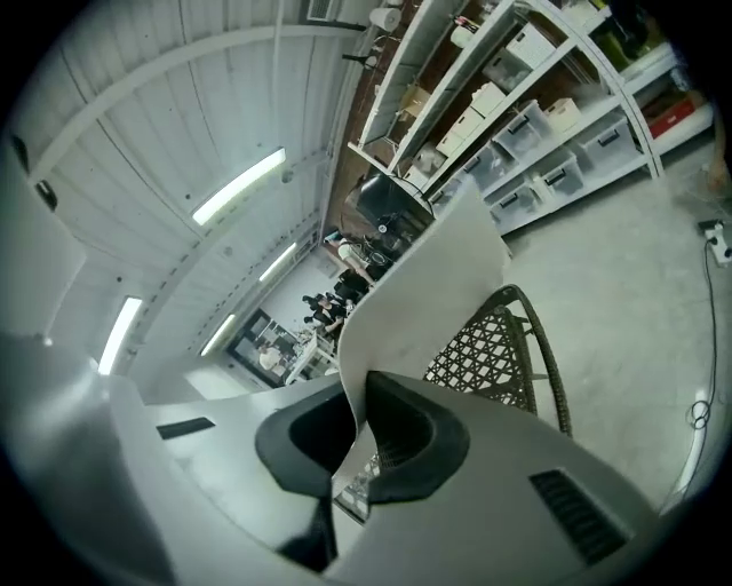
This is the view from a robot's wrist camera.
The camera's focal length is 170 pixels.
### In three-dimensional space, how far apart are the spot at pixel (233, 192) and the spot at pixel (404, 140) (cm)? Roughly is fine.
181

### Judging from the image, how far is the spot at pixel (356, 136) from the spot at pixel (317, 284) (cm)? Roughly is fine.
409

### Need the farther of the spot at pixel (356, 136) and the spot at pixel (233, 192) from the camera.
spot at pixel (356, 136)

### What is the direct line distance between the spot at pixel (265, 203) and the spot at pixel (260, 213) (cm)? Roughly is fine.
22

